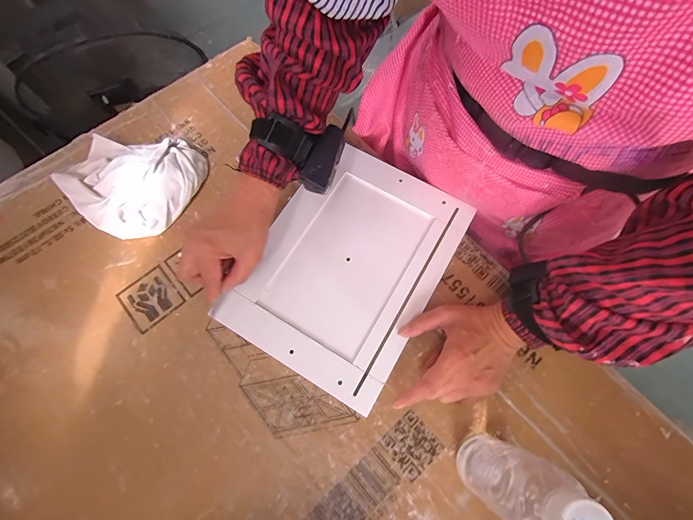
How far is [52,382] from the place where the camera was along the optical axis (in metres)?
0.383

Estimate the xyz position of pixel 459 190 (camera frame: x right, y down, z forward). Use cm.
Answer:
(13.4, -8.2, 40.5)

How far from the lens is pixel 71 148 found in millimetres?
491

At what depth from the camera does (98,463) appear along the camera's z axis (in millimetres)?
358

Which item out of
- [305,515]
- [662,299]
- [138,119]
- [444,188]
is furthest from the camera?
[138,119]

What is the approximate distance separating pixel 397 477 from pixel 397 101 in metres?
0.454

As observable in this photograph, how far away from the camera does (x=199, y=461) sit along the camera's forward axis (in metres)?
0.361

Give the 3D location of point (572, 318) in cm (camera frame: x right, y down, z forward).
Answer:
(19.7, 5.1, 29.9)

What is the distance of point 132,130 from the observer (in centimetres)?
50.3

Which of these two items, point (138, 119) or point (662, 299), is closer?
point (662, 299)

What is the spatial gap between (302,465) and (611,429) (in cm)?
33.3

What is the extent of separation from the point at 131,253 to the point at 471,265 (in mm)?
435

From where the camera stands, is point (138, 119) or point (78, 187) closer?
point (78, 187)

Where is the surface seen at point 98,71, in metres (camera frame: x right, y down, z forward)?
(-0.661, -0.501, 0.910)

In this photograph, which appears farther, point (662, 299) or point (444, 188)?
point (444, 188)

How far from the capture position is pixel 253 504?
34.6cm

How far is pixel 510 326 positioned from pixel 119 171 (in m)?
0.497

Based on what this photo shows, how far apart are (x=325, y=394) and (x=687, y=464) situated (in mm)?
382

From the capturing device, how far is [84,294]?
420 mm

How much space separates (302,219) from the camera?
0.442 m

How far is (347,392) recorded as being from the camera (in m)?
0.375

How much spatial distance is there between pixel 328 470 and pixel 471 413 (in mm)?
167

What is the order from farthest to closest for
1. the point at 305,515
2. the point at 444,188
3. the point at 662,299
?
the point at 444,188 → the point at 305,515 → the point at 662,299
